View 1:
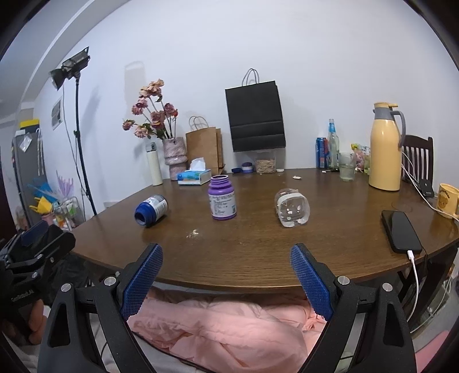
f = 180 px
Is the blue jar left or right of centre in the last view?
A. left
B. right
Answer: A
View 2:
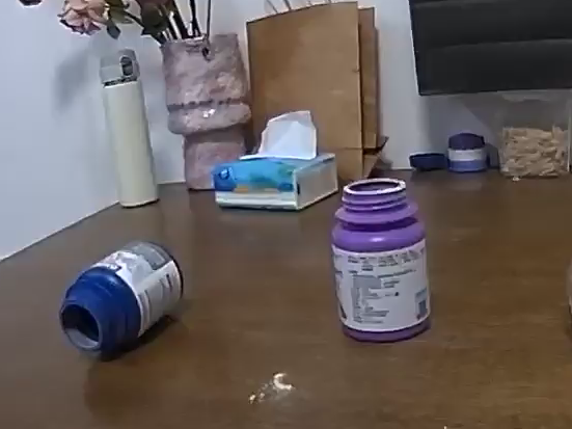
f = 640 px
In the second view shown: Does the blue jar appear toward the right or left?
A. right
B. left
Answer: B
